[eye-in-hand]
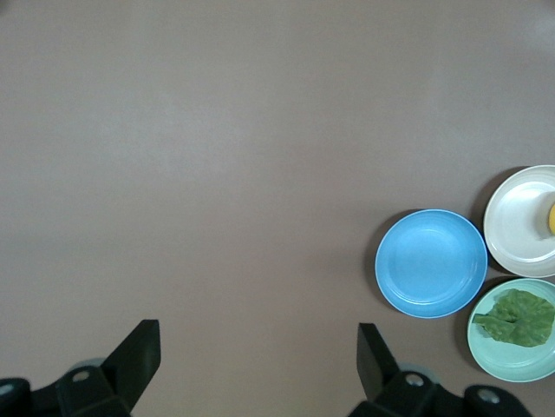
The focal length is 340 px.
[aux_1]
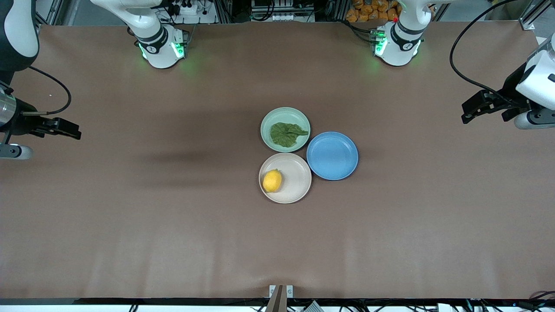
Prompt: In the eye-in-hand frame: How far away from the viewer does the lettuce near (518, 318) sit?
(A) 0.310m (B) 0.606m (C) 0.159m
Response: B

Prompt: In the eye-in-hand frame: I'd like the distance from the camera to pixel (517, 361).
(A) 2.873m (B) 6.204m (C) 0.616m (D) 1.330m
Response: C

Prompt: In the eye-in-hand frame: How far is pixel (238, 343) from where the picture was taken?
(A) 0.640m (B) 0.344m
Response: A

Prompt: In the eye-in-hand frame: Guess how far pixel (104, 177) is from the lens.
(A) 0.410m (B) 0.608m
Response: B

